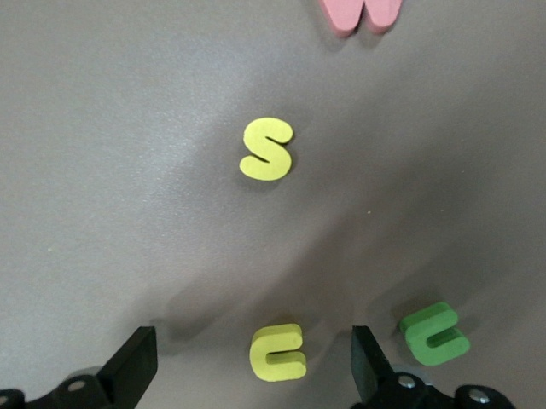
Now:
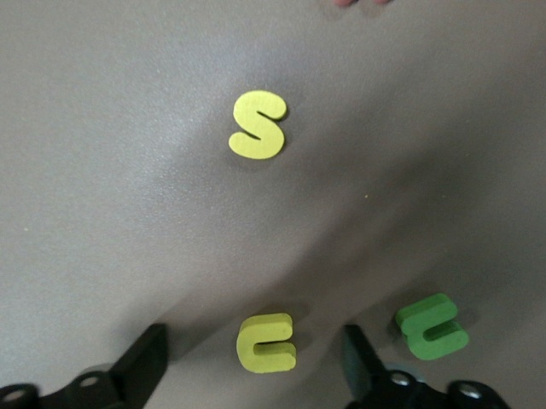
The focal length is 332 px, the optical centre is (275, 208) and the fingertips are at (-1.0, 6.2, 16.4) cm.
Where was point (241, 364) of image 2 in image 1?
[254, 372]
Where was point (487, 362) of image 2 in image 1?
[489, 367]
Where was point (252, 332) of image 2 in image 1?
[264, 342]
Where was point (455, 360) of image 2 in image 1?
[458, 365]
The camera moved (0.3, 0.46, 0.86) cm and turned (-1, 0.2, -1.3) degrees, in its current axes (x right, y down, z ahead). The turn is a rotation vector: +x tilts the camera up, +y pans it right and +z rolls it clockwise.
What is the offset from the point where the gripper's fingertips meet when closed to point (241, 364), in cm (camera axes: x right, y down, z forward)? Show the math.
In image 1: (254, 372)
Lens distortion: small
Corrected for the turn = (254, 372) rotated by (1, -0.2, 1.3) degrees = (249, 364)
Shift in x = 249 - 241 = 8 px, too small to triangulate
Estimated depth ≈ 14.5 cm
Right of the camera = (x - centre x) × depth / focal length = (241 - 275) × 14.5 / 332 = -1.5 cm
Down from the camera = (y - centre y) × depth / focal length = (364 - 208) × 14.5 / 332 = 6.8 cm
From the fingertips = (right, down, depth) - fingertips = (-1.5, 6.8, 14.5) - (-1.0, 6.2, 16.4) = (-0.5, 0.6, -1.9) cm
Between the fingers? yes
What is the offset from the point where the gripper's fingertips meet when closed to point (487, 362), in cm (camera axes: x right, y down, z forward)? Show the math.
In image 1: (489, 367)
Lens distortion: small
Corrected for the turn = (489, 367) rotated by (1, -0.2, 1.3) degrees = (482, 364)
Shift in x = 482 - 487 = -5 px, too small to triangulate
Estimated depth ≈ 14.4 cm
Right of the camera ≈ 9.3 cm
Down from the camera ≈ 6.8 cm
From the fingertips = (right, down, depth) - fingertips = (9.3, 6.8, 14.4) - (-1.0, 6.2, 16.4) = (10.3, 0.6, -2.0) cm
Between the fingers? no
